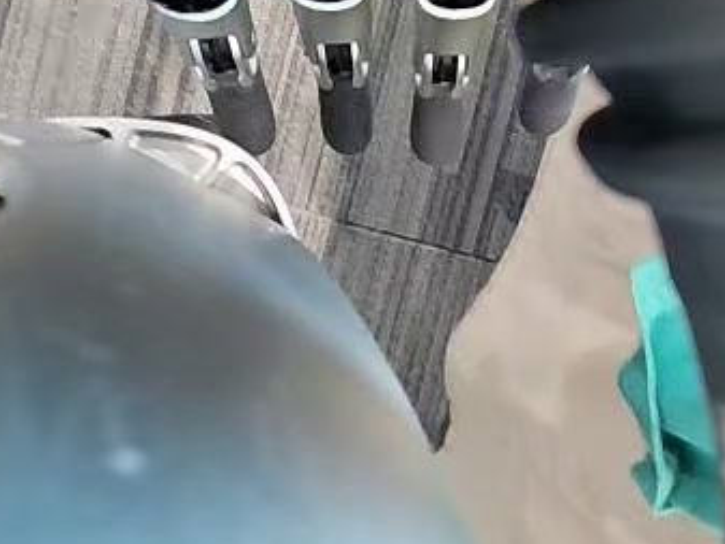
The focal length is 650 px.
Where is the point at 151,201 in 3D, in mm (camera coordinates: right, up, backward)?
(-43, 15, -134)

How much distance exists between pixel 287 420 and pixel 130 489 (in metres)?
0.026

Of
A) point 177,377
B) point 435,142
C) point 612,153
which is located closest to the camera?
point 612,153

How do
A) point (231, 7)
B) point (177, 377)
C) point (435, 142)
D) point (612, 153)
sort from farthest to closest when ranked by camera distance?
point (435, 142) > point (231, 7) > point (177, 377) > point (612, 153)

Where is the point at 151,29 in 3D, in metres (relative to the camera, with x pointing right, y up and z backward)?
(-0.178, 0.205, -0.539)

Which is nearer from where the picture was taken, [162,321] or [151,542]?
[151,542]

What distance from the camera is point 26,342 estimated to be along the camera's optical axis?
0.085m

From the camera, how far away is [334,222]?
639mm

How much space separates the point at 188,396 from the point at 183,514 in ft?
0.058

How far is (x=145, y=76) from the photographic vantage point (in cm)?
54.5

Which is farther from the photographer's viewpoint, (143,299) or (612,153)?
(143,299)

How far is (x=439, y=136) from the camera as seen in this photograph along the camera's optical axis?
0.177 m

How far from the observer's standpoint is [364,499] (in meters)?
0.093

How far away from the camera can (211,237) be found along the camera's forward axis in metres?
0.131

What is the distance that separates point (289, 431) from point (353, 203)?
0.555 m

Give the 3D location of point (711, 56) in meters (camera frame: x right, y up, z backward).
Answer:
(0.025, 0.016, -0.046)

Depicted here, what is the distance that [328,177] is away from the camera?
0.628 meters

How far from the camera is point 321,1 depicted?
0.462 feet

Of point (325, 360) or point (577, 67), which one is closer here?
point (577, 67)

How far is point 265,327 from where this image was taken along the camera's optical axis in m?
0.109

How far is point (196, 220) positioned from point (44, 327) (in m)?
0.052

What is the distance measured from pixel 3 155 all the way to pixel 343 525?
108 mm
